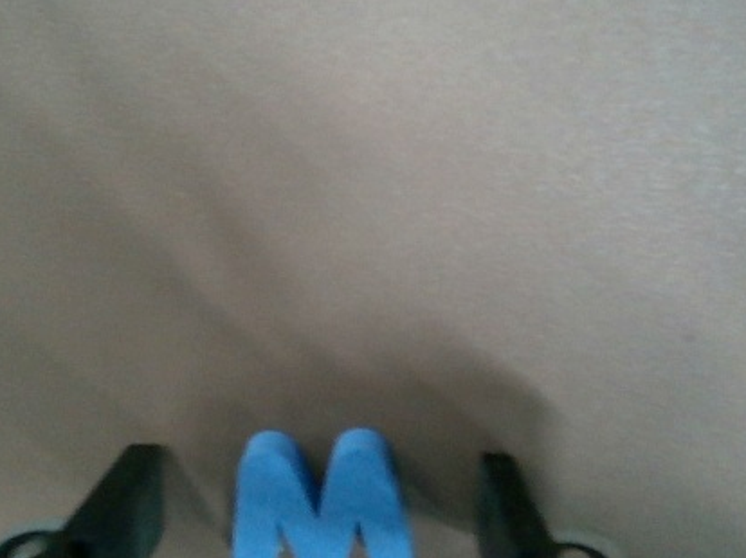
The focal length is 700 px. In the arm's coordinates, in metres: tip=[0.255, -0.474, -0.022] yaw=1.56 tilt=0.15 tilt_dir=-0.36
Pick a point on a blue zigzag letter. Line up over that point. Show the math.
Blue zigzag letter: at (278, 501)
Going straight down, the gripper lands at: (318, 498)
Error right in the image: about -0.006 m
Error up in the image: about 0.012 m
Image right, in the arm's axes = (cos(yaw), sin(yaw)) = (cos(1.56), sin(1.56)) = (0.011, 1.000)
Image up, in the arm's axes = (-sin(yaw), cos(yaw)) = (-1.000, 0.011)
Move = error right * image right + error up * image up = -0.006 * (0.011, 1.000) + 0.012 * (-1.000, 0.011) = (-0.012, -0.006) m
New position = tip + move = (0.255, -0.474) + (-0.012, -0.006) = (0.243, -0.480) m
Length of the move = sqrt((-0.012)^2 + (-0.006)^2) = 0.013 m
Lined up before moving (within 0.02 m)? 0.013 < 0.02, so yes
